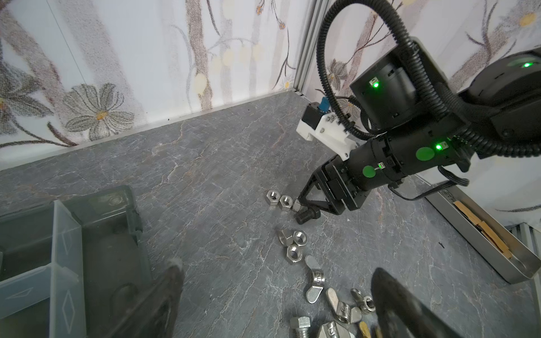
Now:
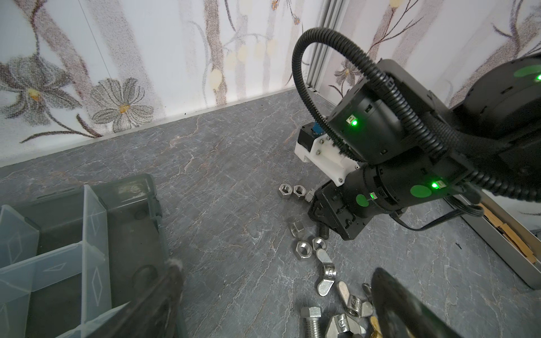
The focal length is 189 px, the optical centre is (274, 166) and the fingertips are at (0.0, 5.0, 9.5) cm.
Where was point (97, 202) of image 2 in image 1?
[70, 218]
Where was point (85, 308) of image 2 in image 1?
[54, 337]
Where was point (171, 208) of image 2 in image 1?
[153, 220]
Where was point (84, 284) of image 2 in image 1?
[53, 310]
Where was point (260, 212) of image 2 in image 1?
[248, 220]
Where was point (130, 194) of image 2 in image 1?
[107, 207]
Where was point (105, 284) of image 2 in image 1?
[79, 307]
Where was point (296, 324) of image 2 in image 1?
[286, 335]
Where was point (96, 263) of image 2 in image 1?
[68, 285]
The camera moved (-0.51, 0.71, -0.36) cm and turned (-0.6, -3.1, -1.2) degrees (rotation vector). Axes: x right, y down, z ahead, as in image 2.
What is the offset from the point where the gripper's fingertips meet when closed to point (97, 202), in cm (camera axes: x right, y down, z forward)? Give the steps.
Match in image 1: (70, 218)
Lens distortion: small
Without the rotation = (70, 218) rotated by (0.6, 3.1, 1.2) degrees = (90, 209)
Shift in x = 90 − 97 = -7 px, too small to triangulate
Estimated depth ≈ 23.5 cm
Right of the camera ≈ -22.1 cm
Down from the camera ≈ 4.1 cm
From the fingertips = (right, down, depth) − fingertips = (-22.1, 4.1, 23.5) − (0.0, 5.0, 9.5) = (-22.1, -0.9, 14.0) cm
Would closing now pinch that exact spot? no
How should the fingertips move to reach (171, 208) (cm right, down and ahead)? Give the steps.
Match in image 1: (153, 220)
Lens distortion: small
Without the rotation = (153, 220) rotated by (0.6, 3.1, 1.2) degrees = (166, 214)
Shift in y = 214 − 208 = 6 px, too small to triangulate
Estimated depth ≈ 28.4 cm
Right of the camera ≈ -15.6 cm
Down from the camera ≈ 5.9 cm
From the fingertips = (right, down, depth) − fingertips = (-15.6, 5.9, 28.4) − (0.0, 5.0, 9.5) = (-15.6, 0.9, 18.9) cm
Would closing now pinch that exact spot? no
